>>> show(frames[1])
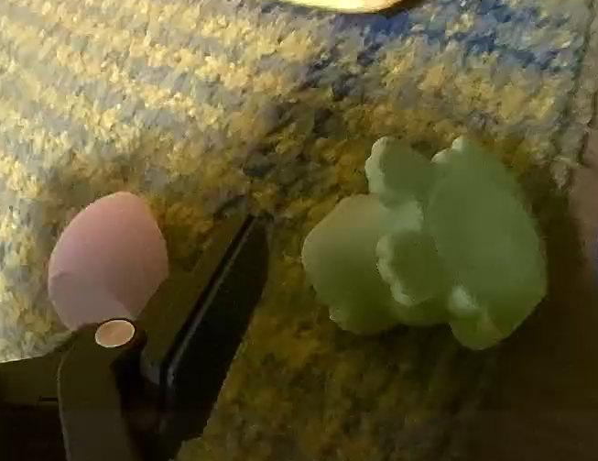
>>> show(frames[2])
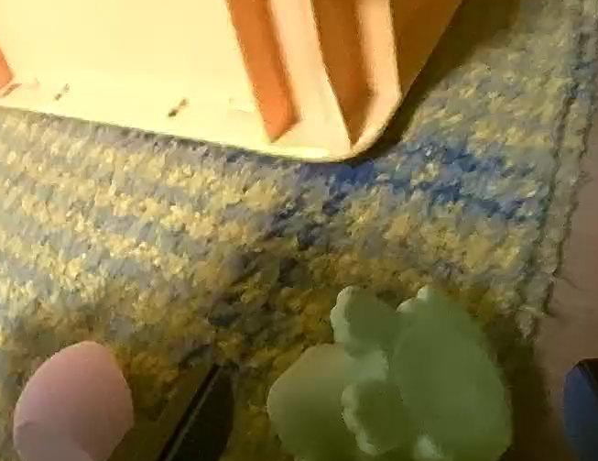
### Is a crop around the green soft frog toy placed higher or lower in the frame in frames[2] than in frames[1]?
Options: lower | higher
lower

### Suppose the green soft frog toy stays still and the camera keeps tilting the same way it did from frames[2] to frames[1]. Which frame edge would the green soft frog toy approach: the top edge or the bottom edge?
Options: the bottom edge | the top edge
the top edge

